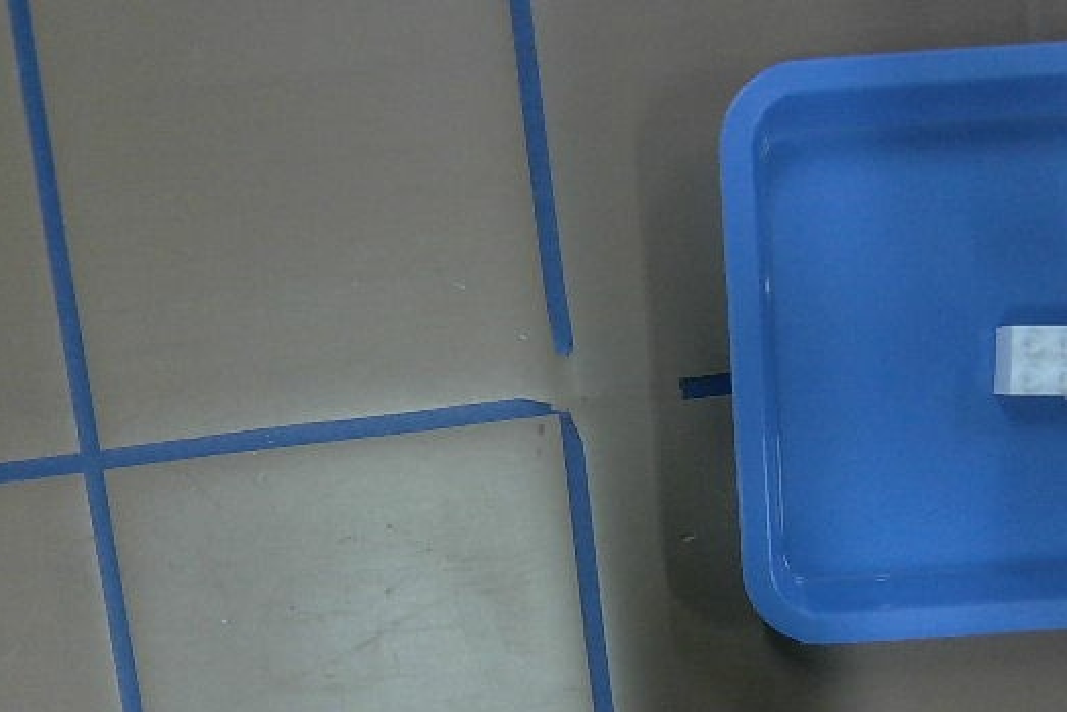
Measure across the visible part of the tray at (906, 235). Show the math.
True span ≈ 26.6 cm
Edges: (972, 50), (1004, 630)
Span in pixels = √((1004 − 972)² + (630 − 50)²) = 581 px
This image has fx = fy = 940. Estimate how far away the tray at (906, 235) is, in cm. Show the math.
Depth = focal length × true span / span in pixels = 940 × 26.6 / 581 = 43.0 cm
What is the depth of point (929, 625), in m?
0.445
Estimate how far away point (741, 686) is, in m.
0.480
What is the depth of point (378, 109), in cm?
45.7
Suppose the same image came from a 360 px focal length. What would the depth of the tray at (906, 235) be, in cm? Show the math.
Depth = focal length × true span / span in pixels = 360 × 26.6 / 581 = 16.5 cm
